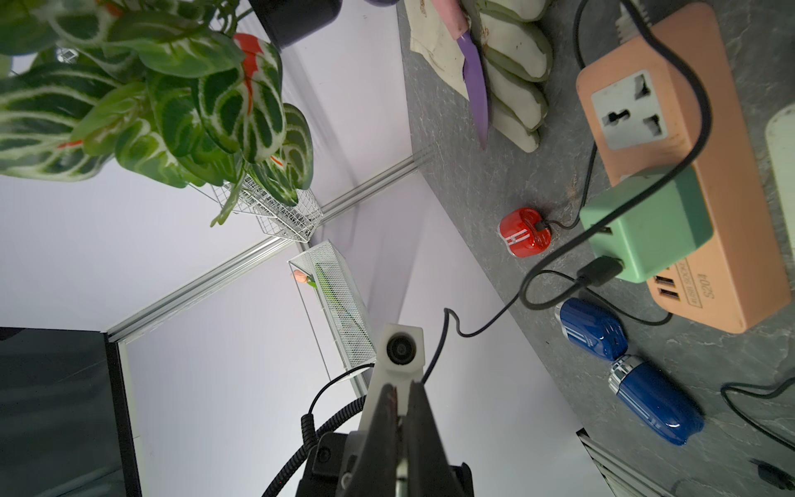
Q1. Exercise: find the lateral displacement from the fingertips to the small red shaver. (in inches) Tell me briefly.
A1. It comes to 5.6 in to the right.

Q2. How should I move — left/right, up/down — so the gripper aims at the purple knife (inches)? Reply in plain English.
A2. 3.1 in to the right and 3.9 in up to line up with the purple knife.

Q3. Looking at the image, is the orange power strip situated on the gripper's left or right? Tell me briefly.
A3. Looks like right.

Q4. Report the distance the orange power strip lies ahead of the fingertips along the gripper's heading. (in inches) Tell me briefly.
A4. About 2.9 in, forward only.

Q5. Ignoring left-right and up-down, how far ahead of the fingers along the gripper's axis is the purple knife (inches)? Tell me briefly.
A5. 10.8 in forward.

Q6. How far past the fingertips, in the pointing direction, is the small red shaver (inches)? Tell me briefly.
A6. 9.1 in along the approach axis.

